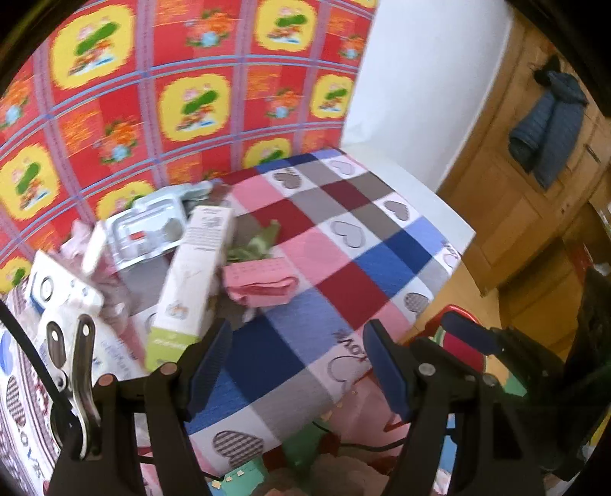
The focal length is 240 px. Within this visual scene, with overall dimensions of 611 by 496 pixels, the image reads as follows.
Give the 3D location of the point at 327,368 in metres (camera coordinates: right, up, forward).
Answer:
(0.035, -0.120, 0.237)

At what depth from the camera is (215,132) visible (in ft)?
1.106

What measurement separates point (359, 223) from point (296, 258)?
134 mm

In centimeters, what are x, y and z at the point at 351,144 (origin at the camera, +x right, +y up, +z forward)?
(15.1, 31.4, 57.4)

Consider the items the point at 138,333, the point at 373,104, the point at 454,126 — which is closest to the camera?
the point at 138,333

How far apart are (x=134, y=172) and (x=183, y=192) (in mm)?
97

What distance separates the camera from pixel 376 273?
12.73 inches

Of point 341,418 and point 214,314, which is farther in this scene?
point 341,418

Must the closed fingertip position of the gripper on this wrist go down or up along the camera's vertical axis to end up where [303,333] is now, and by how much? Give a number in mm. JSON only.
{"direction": "down", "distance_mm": 49}

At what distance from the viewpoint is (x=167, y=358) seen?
184mm

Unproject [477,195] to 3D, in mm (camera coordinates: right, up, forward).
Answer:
(1314, 464, 1267)

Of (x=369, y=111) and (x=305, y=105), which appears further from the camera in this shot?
(x=369, y=111)

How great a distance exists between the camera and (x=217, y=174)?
1.339 ft

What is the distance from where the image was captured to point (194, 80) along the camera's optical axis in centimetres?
24.1

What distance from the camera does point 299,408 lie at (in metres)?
0.207

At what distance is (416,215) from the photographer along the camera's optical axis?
42.4 centimetres

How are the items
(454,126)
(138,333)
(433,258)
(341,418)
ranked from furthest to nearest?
(454,126) → (341,418) → (433,258) → (138,333)

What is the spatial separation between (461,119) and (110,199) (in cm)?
161.9

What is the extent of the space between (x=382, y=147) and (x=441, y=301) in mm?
1054

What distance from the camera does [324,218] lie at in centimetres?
37.3

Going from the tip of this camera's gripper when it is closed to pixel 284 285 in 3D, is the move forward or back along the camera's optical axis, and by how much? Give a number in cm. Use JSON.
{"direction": "forward", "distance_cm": 11.1}

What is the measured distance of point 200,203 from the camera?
351mm

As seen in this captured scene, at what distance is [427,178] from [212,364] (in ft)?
5.121

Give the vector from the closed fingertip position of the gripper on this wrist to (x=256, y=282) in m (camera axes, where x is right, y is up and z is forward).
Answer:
(-0.040, 0.012, 0.101)

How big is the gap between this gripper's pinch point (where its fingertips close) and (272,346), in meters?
0.131

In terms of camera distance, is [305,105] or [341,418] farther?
[341,418]

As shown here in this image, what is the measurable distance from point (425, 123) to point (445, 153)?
602mm
